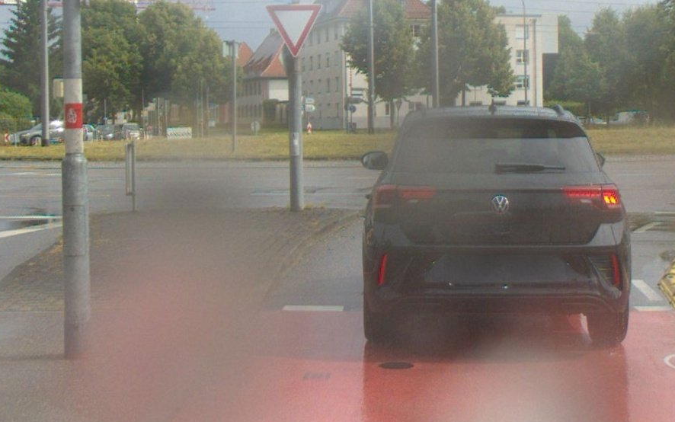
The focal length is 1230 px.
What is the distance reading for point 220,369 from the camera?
24.5 feet

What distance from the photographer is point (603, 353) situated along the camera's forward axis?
7.60 m

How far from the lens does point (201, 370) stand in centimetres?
747

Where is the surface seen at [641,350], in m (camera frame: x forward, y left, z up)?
(7.66, -1.89, -0.83)

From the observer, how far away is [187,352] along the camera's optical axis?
8.09 m

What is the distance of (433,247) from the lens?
7638 mm

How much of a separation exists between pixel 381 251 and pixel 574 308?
123cm

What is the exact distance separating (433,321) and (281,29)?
35.9 feet

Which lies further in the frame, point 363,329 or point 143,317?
point 143,317

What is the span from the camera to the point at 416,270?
762 cm

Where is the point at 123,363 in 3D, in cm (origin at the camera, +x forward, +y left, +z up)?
(792, 134, -91)

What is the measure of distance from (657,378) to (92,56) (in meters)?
4.00

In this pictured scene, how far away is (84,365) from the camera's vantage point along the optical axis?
305 inches

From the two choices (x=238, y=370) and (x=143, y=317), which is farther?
(x=143, y=317)

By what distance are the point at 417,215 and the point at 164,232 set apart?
7.98 metres

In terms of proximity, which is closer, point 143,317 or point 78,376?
point 78,376

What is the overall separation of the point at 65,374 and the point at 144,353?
2.08ft

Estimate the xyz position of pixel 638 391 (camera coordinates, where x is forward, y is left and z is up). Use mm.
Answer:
(7482, -1834, -1045)

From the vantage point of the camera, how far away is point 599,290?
24.8 feet

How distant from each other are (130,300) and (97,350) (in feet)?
7.24

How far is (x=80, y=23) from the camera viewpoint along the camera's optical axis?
7.77 metres
